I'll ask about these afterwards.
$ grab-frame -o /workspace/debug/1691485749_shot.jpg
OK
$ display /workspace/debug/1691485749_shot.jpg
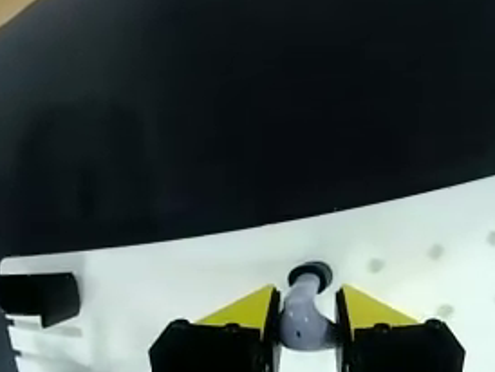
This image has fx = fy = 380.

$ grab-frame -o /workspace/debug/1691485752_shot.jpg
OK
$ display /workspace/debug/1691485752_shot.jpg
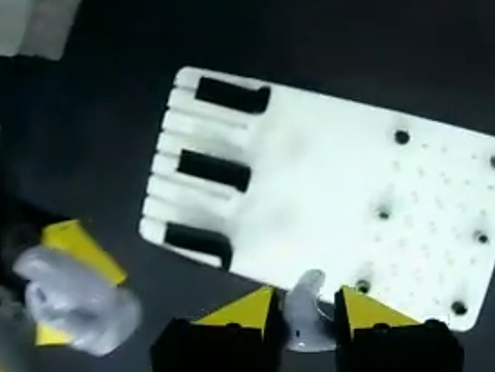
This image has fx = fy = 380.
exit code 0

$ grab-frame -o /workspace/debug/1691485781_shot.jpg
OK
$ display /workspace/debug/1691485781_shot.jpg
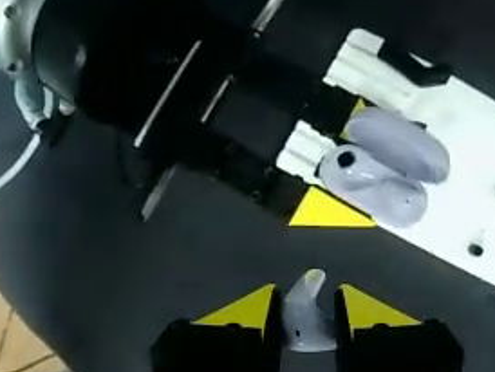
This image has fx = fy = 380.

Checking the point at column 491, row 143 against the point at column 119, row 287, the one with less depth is the point at column 491, row 143.
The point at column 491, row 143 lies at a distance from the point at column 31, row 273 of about 53 cm.
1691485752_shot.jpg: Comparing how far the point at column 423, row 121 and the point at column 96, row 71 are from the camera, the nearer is the point at column 423, row 121.
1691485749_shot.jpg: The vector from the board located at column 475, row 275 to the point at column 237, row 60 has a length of 12 cm.
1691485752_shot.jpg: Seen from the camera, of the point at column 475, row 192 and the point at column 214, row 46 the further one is the point at column 214, row 46.
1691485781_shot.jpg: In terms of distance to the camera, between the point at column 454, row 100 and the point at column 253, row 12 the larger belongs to the point at column 253, row 12.
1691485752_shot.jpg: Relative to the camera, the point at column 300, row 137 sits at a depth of 30 cm.
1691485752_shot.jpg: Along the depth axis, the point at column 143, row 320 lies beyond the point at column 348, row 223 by 7 cm.
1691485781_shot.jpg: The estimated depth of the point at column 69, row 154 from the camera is 40 cm.
